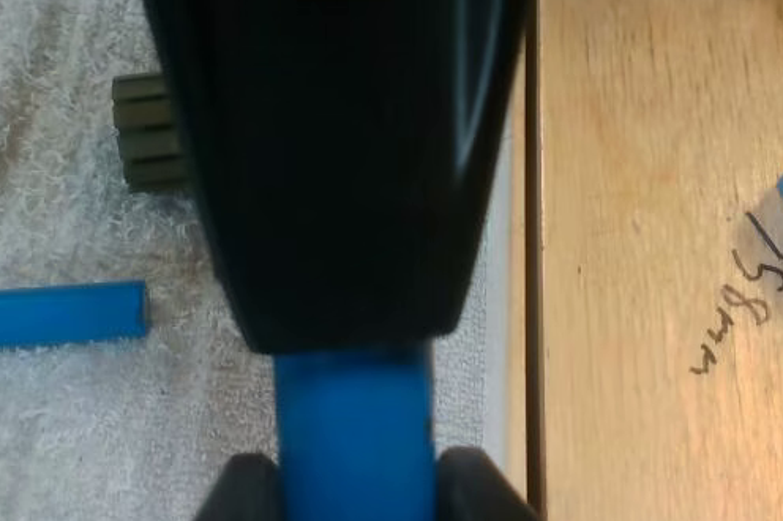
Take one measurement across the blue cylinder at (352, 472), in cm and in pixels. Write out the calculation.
Actual span ≈ 1.4 cm
Endpoints: (283, 476), (433, 469)
Span in the image = √((433 - 283)² + (476 - 469)²) = 150 px
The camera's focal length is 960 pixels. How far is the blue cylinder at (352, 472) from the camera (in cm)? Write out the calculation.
Distance = focal length × actual span / span in the image = 960 × 1.4 / 150 = 9.0 cm
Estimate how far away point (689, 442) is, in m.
0.300
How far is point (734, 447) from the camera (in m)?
0.300
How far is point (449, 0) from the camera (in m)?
0.060
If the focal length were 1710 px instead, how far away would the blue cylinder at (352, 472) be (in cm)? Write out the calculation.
Distance = focal length × actual span / span in the image = 1710 × 1.4 / 150 = 16.0 cm
